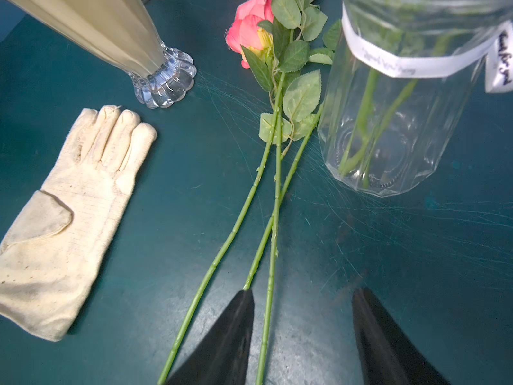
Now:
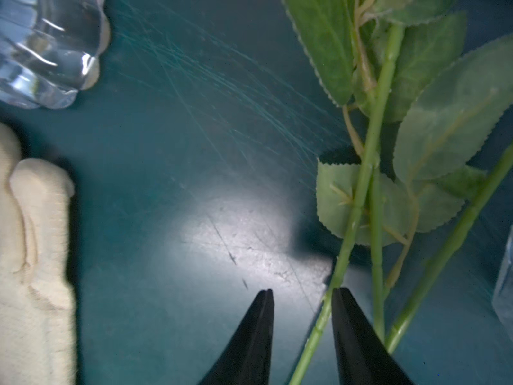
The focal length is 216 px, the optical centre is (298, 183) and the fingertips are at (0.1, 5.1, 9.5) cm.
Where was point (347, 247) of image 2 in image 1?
[268, 144]
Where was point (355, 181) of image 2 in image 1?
[272, 119]
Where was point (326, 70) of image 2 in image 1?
[263, 84]
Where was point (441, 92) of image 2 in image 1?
[293, 85]
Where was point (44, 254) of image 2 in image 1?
[130, 164]
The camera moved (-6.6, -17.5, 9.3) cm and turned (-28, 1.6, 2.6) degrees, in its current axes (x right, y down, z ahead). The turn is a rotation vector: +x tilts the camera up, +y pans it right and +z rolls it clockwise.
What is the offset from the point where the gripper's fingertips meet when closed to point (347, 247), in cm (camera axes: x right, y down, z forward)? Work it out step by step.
In image 1: (268, 144)
Lens distortion: small
Corrected for the turn = (268, 144) rotated by (28, -1.6, -2.6) degrees = (248, 14)
Shift in y = 14 - 247 = -233 px
Pixels from centre = 14 - 183 = -169 px
Depth = (focal length × move down - pixels from centre × move ahead) / shift = (216 × (-17.5) - (-169) × 9.3) / (-233) = (-3780 - (-1571.7)) / (-233) = -2208.3 / (-233) = 9.5 cm
Right of the camera ≈ 2.2 cm
Down from the camera ≈ 2.6 cm
Offset = (right, down, depth) - fingertips = (2.2, 2.6, 9.5) - (0.1, 5.1, 9.5) = (2.1, -2.5, 0.0) cm
Is that point where the fingertips would close? no
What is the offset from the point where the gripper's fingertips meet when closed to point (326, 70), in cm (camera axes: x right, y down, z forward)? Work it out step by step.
In image 1: (263, 84)
Lens distortion: small, but non-square pixels can throw off triangulation
Depth ≈ 7.9 cm
Right of the camera ≈ 1.0 cm
Down from the camera ≈ -3.8 cm
Offset = (right, down, depth) - fingertips = (1.0, -3.8, 7.9) - (0.1, 5.1, 9.5) = (0.9, -8.9, -1.6) cm
Is that point where the fingertips would close? no
